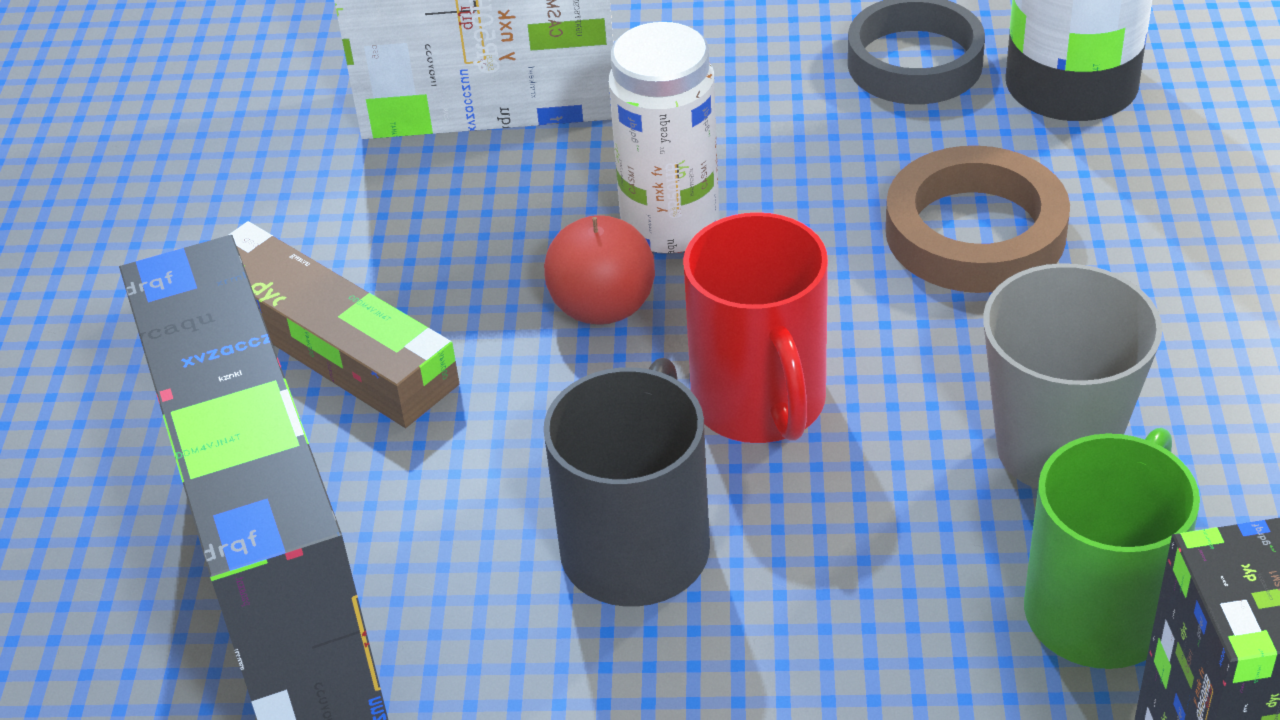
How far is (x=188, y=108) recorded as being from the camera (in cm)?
135.7

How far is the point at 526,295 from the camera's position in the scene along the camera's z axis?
120.3 centimetres

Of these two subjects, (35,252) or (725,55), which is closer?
(35,252)

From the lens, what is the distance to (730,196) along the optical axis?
4.127ft

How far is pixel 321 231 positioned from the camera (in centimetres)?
125.7

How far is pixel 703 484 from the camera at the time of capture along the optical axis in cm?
100.4

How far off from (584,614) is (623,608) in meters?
0.02

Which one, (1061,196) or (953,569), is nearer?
(953,569)

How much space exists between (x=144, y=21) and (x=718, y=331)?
23.63 inches

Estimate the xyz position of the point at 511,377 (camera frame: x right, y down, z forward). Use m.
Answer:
(-0.075, 0.010, 1.153)

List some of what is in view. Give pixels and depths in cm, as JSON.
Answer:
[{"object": "box", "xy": [346, 330], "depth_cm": 113.7}]

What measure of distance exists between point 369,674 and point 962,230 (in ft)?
1.62

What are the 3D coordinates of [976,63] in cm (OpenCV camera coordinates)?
(22.4, -19.7, 131.5)

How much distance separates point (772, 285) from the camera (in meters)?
1.12

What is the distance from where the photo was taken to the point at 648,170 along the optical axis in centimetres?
117.0

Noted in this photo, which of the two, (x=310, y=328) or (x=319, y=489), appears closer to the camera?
(x=319, y=489)

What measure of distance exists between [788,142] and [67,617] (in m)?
0.55

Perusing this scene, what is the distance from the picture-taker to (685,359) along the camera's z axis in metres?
1.16
